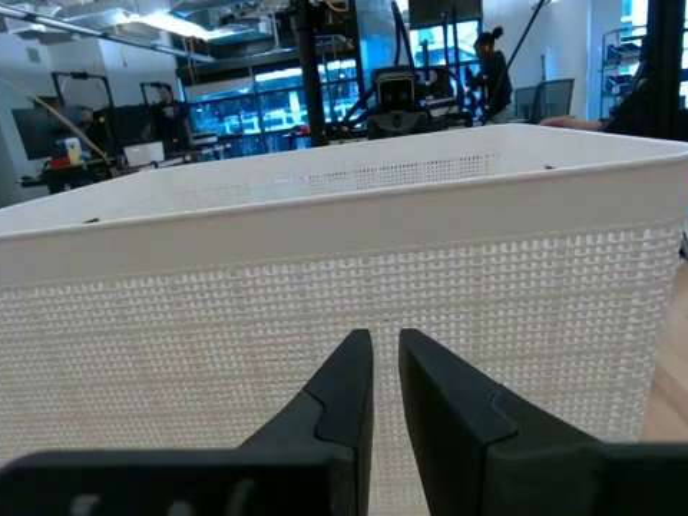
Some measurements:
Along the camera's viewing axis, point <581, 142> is 27.5 cm out.
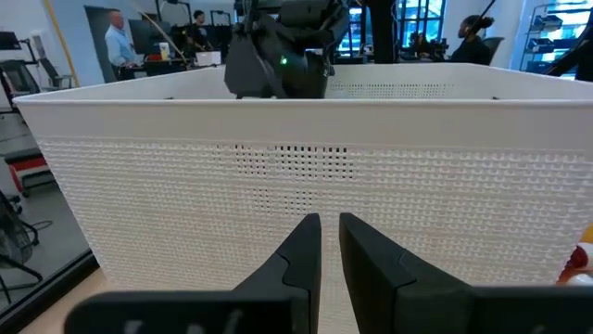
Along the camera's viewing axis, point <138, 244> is 20.6 cm out.
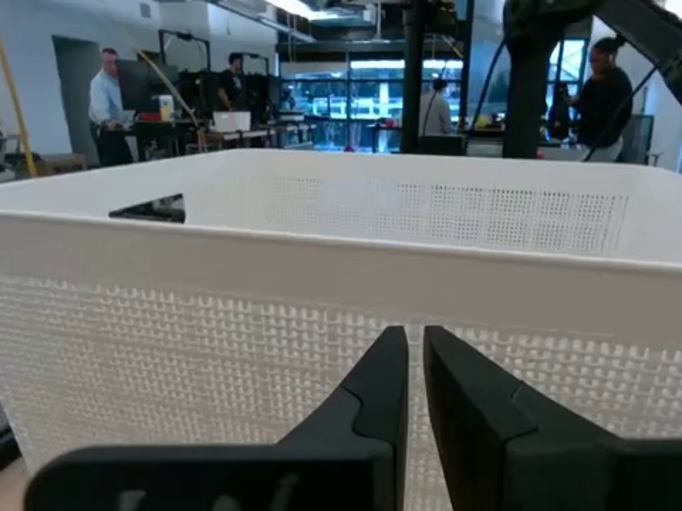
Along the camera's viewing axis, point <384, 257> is 13.6 cm out.
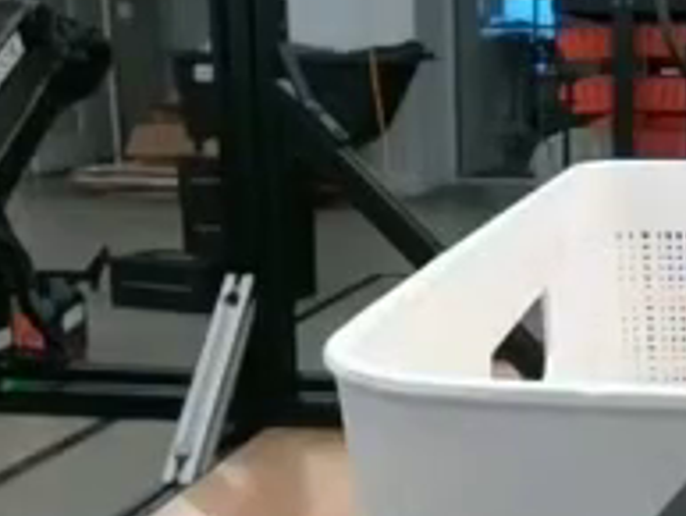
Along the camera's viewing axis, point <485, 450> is 16.8 cm out.
